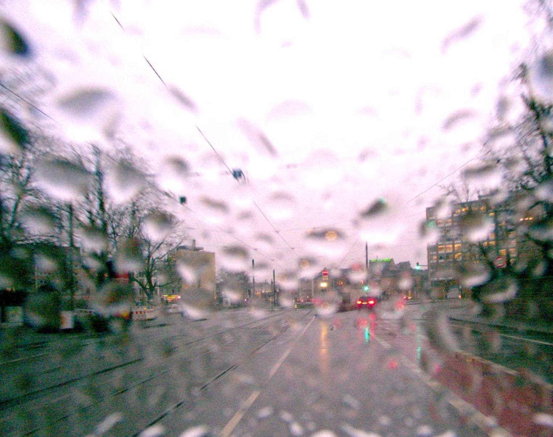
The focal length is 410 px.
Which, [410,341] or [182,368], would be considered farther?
[410,341]

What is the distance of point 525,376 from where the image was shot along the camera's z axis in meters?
6.62

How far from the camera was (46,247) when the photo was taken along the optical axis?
4231cm

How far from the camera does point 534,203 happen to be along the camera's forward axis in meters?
24.4

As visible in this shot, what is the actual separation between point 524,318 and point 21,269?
1297 inches

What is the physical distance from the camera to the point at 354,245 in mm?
36579

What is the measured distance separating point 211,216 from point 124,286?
16.6 m

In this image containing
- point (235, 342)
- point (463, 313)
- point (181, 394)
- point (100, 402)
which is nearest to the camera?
point (100, 402)

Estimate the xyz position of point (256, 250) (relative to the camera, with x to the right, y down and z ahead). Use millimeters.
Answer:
(-611, 1144, 14712)

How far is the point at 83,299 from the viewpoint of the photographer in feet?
138

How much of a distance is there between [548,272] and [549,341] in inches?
436

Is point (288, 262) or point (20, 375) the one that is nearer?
point (20, 375)

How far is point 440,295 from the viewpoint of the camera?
2170 cm

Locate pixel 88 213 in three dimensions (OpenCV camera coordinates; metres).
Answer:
(-10.96, -0.11, 26.74)

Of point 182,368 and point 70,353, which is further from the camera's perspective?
point 70,353

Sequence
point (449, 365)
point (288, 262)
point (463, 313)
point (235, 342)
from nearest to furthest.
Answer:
point (449, 365) → point (235, 342) → point (463, 313) → point (288, 262)

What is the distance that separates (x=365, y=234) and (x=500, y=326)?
2233cm

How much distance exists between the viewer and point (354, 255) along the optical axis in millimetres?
36445

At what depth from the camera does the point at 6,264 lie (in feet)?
108

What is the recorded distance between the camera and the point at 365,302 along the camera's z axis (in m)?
41.2

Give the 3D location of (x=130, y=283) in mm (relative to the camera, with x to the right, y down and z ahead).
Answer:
(-9535, 4402, 28617)

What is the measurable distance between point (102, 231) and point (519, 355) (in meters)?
24.7

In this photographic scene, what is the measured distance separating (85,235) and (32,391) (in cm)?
2044
